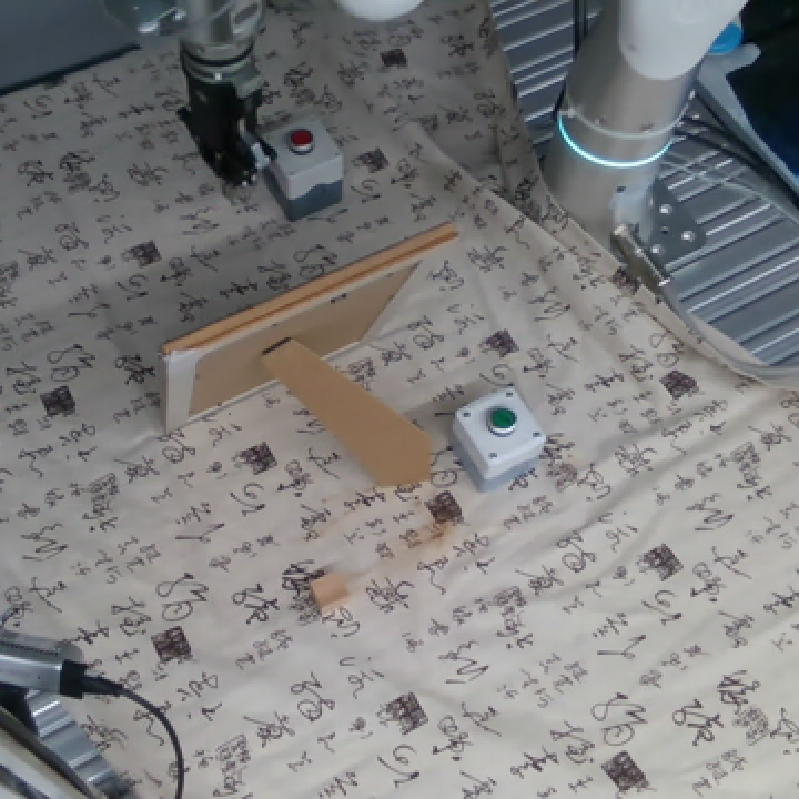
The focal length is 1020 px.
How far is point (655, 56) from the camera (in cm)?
95.0
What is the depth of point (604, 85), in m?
1.004
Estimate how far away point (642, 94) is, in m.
0.994
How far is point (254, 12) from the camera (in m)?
0.914
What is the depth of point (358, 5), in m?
0.804
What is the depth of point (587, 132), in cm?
106.3
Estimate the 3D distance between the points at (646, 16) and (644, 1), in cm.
1.8
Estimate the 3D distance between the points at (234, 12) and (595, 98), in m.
0.371
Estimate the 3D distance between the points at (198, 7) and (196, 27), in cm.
2.4
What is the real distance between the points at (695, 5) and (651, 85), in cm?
9.8
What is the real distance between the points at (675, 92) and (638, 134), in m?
0.057
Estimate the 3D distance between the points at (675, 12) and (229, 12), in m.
0.392
